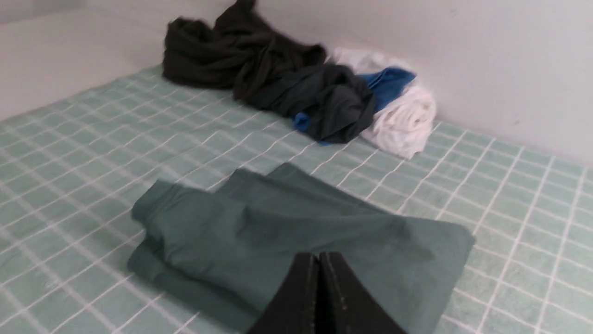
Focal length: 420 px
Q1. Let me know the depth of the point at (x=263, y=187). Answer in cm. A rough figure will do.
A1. 60 cm

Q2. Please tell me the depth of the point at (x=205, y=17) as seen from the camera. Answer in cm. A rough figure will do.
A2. 106 cm

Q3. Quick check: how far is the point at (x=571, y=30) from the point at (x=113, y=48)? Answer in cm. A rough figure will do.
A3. 98 cm

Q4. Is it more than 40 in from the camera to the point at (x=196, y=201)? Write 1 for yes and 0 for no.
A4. 0

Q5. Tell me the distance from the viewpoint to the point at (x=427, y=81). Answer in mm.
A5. 784 mm

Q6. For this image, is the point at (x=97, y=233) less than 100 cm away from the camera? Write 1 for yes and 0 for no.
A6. 1

